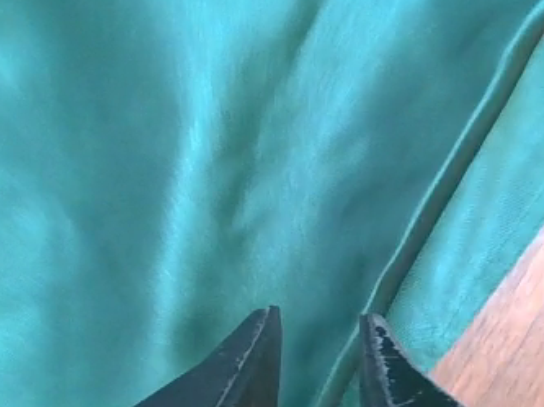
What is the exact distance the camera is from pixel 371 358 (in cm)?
11.1

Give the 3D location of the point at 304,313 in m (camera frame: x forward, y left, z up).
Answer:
(0.196, -0.010, -0.034)

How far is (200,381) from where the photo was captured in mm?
101

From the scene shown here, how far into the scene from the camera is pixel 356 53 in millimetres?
196

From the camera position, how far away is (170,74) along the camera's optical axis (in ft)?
0.652

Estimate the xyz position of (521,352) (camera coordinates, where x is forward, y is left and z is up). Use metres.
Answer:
(0.196, -0.080, -0.048)

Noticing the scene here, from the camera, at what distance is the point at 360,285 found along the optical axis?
0.196 metres

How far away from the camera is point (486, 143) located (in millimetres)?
195

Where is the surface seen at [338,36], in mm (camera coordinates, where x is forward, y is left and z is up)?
(197, -21, 51)

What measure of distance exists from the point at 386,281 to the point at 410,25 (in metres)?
0.080

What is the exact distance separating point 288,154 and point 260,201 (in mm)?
17

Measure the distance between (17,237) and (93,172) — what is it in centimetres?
3.0

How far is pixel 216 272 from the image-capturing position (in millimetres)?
198

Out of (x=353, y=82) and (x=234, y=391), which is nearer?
(x=234, y=391)

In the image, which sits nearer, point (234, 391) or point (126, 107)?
point (234, 391)

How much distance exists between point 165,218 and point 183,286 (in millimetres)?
22

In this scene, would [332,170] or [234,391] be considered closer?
[234,391]

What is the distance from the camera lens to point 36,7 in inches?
7.90

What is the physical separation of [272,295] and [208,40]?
0.262ft

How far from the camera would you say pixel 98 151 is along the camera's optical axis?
0.653 ft

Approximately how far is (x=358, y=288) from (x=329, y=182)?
0.034m
